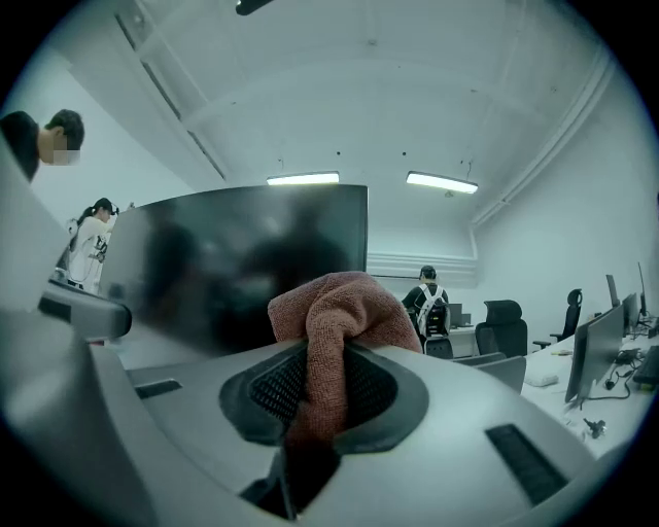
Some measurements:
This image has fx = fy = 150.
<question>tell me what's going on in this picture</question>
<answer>it's a wide fisheye view of a white-walled office, with a crumpled cloth gripped up front and a big dark screen behind it. a few people are around the room, including one with a backpack facing away. there are office chairs, and a desk with monitors and cables on the right.</answer>
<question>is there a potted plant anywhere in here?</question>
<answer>no, there's no potted plant in view</answer>
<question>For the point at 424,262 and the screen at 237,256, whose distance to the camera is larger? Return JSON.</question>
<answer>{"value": "point at 424,262"}</answer>
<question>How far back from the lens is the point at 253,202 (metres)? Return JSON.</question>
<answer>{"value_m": 0.17}</answer>
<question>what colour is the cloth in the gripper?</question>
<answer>it's a reddish brown.</answer>
